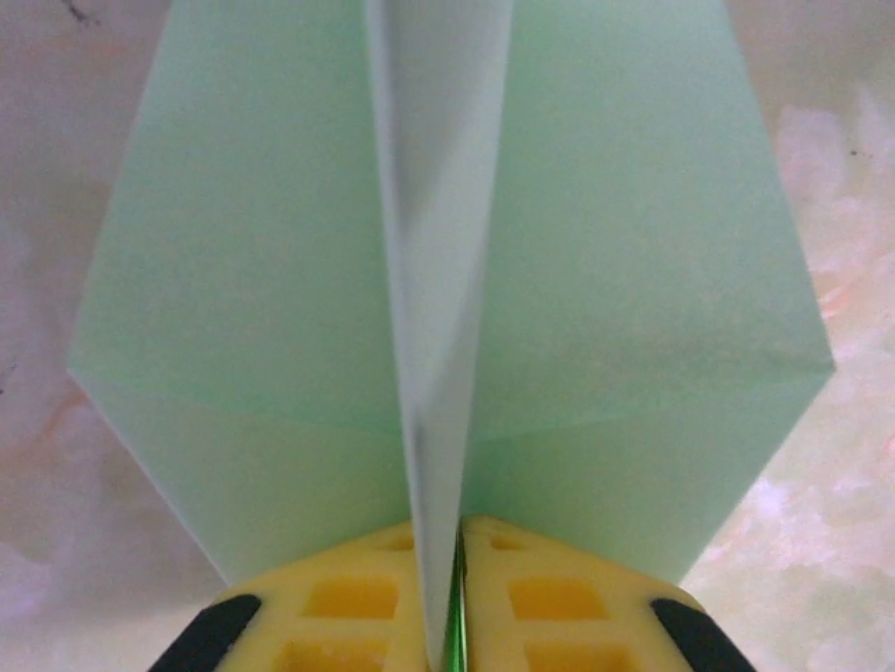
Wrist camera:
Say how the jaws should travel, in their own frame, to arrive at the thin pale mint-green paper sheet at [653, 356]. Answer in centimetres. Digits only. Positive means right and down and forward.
(+3.5, -2.3, +1.4)
